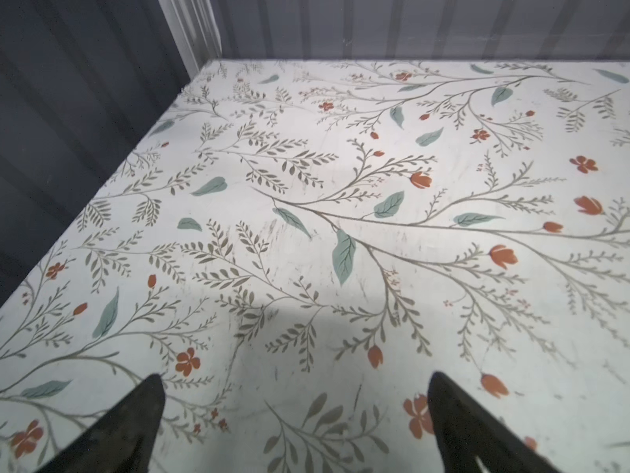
* **less depth (the spot at <151, 387> vs the spot at <308, 224>):** the spot at <151, 387>
* **depth at the floral bench @ <326, 185>:** 21.9 centimetres
* **the spot at <367, 351> z-depth:** 15.0 centimetres
* **depth of the spot at <93, 379>:** 14.8 centimetres
* **camera range to the spot at <6, 434>:** 13.4 centimetres
* **depth to the spot at <60, 29>:** 22.0 centimetres
* **dist the spot at <60, 29> to the spot at <460, 431>:** 37.9 centimetres
